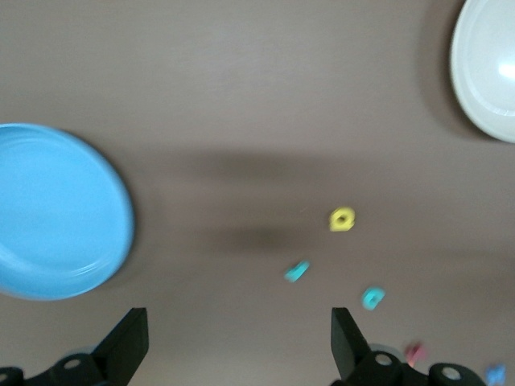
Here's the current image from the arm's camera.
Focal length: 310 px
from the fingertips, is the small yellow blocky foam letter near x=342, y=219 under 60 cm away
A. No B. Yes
B. Yes
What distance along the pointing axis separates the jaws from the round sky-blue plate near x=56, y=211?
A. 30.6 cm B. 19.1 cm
B. 19.1 cm
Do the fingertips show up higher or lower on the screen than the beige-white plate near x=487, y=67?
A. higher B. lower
B. lower
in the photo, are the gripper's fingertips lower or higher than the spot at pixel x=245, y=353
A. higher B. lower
A. higher
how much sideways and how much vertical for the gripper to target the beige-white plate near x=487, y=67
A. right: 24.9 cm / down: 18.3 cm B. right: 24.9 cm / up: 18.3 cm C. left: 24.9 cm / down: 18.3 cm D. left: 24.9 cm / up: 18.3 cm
B. right: 24.9 cm / up: 18.3 cm
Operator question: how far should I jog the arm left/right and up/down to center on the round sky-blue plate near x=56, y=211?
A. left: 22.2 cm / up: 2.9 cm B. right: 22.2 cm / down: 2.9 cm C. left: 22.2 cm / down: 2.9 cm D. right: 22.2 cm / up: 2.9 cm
A. left: 22.2 cm / up: 2.9 cm
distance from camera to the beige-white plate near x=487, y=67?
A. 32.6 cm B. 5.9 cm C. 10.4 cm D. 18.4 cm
A. 32.6 cm
